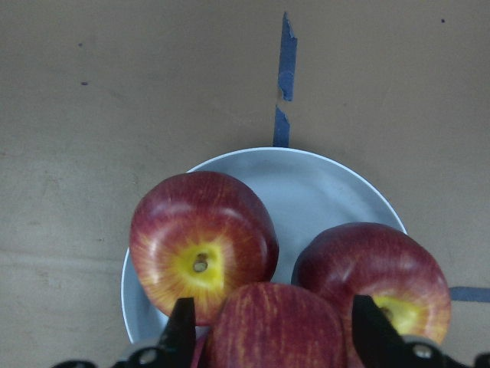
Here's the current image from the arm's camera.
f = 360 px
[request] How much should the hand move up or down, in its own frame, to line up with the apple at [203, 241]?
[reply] 3.1 cm up.
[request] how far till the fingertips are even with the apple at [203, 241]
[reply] About 0.5 cm.
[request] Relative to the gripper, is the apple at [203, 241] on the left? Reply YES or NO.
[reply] YES.
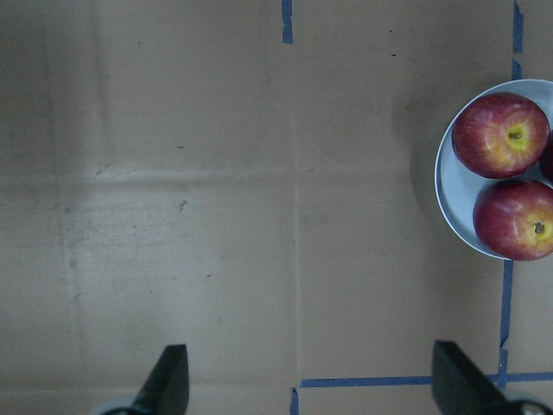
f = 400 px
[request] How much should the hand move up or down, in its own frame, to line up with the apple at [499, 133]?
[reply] 10.0 cm up.
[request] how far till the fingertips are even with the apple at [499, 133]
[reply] About 20.1 cm.
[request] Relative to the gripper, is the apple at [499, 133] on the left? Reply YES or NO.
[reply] NO.
